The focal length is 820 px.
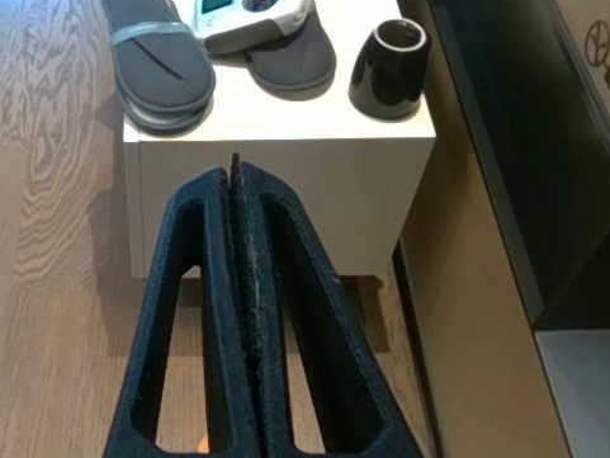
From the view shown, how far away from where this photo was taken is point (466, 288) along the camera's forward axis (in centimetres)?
110.7

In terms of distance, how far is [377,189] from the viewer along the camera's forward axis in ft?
3.648

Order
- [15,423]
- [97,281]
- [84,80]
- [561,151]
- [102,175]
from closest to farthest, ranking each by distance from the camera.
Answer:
[561,151], [15,423], [97,281], [102,175], [84,80]

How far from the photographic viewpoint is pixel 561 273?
0.886m

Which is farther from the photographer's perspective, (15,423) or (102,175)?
(102,175)

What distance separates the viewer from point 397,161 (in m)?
1.074

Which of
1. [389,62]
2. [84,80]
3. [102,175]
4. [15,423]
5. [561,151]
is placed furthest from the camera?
[84,80]

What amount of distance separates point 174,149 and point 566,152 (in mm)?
438

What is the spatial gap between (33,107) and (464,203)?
872mm

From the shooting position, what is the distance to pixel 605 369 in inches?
35.69

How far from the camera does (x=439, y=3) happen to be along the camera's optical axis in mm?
1185

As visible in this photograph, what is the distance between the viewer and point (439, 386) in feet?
3.942

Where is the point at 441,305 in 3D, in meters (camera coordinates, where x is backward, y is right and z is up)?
(-1.187, 0.182, -0.105)

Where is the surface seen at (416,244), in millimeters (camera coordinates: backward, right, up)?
(-1293, 161, -22)

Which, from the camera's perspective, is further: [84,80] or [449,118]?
[84,80]

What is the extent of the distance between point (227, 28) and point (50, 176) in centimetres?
56.1

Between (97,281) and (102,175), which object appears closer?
(97,281)

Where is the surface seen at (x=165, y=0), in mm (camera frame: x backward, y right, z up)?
(-1101, -196, 316)

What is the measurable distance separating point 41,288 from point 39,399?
199mm

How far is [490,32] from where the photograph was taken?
103.4 cm

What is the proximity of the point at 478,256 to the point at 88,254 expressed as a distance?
2.106ft

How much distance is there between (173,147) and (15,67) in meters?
0.776

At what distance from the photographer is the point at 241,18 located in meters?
1.038
